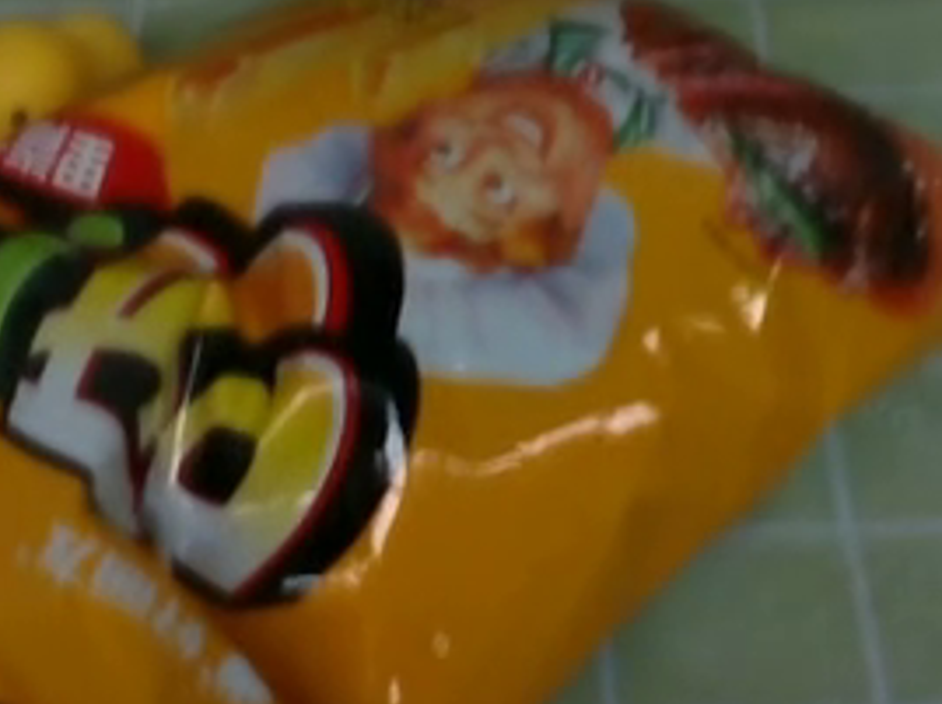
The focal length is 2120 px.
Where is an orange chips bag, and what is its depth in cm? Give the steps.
Location: (222, 464)
Opposite edges: (65, 115), (576, 668)
Size in pixels = sqrt((576 - 65)^2 + (668 - 115)^2) = 753 px
True size ≈ 12.8 cm
Distance from the camera = focal length * true size / size in pixels = 2120 * 12.8 / 753 = 36.0 cm
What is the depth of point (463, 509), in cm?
33.5
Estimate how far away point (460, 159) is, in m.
0.364
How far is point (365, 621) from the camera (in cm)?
32.7
